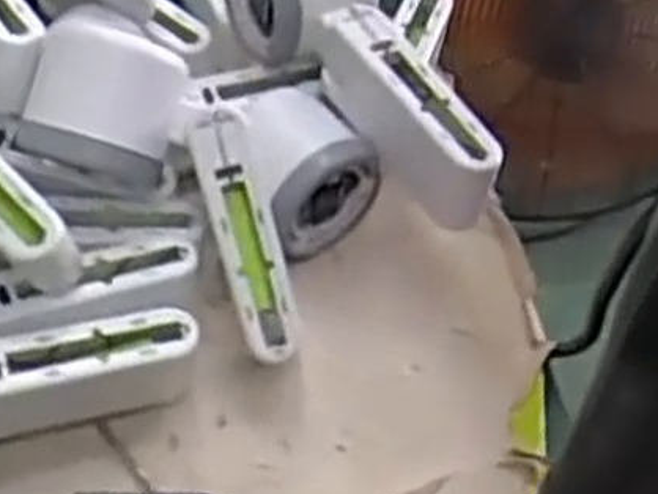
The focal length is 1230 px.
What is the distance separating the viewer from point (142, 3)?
1.896 ft

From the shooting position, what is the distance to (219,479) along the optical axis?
0.483m

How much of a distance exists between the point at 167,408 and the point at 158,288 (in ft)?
0.167

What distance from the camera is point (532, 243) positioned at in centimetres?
160.8

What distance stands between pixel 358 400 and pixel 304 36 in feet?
0.561

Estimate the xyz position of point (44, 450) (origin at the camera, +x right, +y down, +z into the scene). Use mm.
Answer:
(-110, 79, 477)

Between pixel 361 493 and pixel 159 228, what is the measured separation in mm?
135

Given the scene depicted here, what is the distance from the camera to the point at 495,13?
1408 millimetres

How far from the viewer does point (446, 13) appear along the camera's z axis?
61.5 cm

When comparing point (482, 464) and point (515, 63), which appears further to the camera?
point (515, 63)

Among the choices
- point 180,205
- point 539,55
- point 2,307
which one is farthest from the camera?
point 539,55

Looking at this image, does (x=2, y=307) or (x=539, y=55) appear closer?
(x=2, y=307)

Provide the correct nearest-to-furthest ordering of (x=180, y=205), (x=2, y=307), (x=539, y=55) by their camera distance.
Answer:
1. (x=2, y=307)
2. (x=180, y=205)
3. (x=539, y=55)

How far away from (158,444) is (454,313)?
0.474 feet

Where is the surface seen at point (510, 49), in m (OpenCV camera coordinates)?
(0.215, -0.234, 1.451)

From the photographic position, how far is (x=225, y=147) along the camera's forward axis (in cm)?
48.6

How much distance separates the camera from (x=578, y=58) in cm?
148.0

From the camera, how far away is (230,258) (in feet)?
1.610

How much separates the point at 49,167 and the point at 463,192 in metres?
0.175

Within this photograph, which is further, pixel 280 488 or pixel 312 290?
pixel 312 290

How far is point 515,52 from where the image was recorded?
1.456 m

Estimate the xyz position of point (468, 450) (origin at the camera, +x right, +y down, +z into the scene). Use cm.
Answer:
(5.6, 8.3, 50.1)

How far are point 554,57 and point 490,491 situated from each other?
3.485 ft
